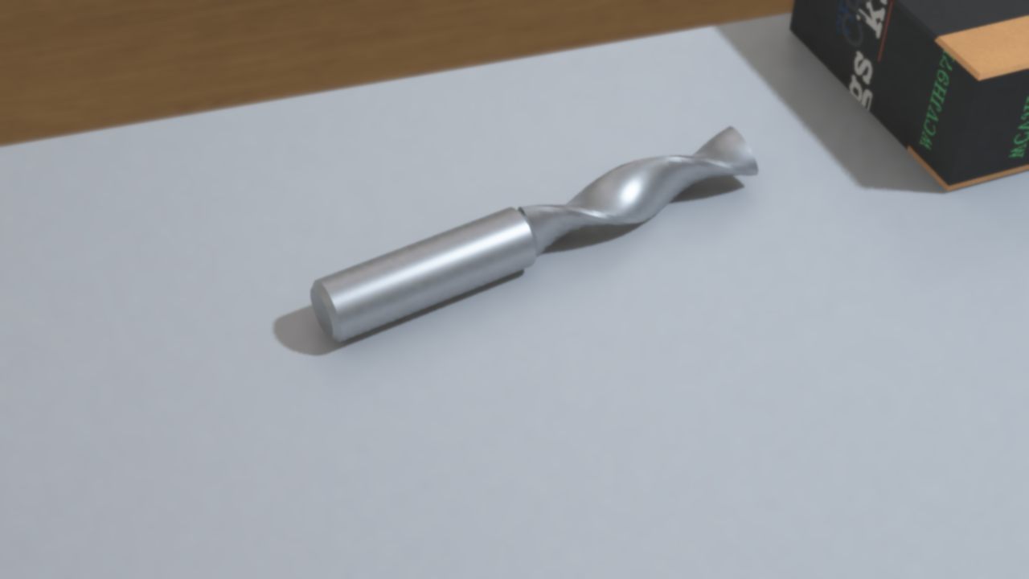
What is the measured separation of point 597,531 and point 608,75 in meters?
0.135

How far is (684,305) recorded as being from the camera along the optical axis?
26.9 cm

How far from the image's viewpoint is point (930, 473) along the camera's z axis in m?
0.238

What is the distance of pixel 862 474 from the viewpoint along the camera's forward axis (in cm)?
23.8

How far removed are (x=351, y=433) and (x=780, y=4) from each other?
183.4 centimetres

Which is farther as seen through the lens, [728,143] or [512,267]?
[728,143]

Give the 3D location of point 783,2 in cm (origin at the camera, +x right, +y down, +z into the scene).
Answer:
(39.2, -41.8, 197.9)

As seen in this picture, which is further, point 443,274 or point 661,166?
point 661,166

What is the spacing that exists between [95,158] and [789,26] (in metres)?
0.170

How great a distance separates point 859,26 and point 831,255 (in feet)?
0.204

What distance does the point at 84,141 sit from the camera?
1.009 ft

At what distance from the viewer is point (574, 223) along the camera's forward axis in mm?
274

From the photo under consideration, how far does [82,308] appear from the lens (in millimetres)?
268

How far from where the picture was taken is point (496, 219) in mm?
268

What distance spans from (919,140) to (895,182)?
0.44 inches

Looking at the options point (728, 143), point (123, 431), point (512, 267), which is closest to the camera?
point (123, 431)

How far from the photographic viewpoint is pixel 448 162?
302mm

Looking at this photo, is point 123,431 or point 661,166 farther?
point 661,166

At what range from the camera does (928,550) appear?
0.742 feet

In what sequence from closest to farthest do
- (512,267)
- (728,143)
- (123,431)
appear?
(123,431) < (512,267) < (728,143)

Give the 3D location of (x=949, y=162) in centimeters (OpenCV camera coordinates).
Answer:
(9.3, -2.7, 29.0)

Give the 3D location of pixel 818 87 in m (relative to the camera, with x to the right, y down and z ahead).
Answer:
(0.072, -0.048, 0.323)

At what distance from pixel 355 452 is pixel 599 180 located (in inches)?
3.18
